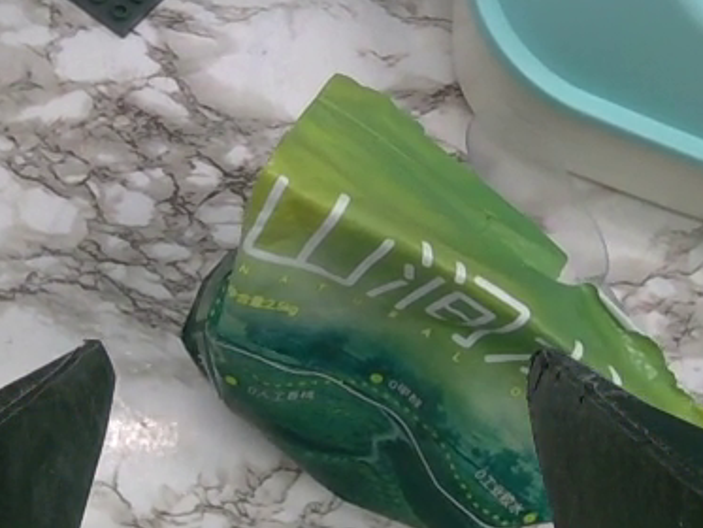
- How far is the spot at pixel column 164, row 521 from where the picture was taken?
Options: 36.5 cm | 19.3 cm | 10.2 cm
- 36.5 cm
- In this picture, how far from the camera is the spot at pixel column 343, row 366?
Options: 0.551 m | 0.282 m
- 0.282 m
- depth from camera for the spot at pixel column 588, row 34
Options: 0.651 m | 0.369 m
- 0.369 m
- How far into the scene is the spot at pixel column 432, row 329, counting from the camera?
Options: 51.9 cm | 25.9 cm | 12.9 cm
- 25.9 cm
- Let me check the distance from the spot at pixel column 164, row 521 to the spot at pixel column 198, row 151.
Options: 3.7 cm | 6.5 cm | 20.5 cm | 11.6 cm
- 20.5 cm
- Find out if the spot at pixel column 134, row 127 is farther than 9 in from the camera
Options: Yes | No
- Yes
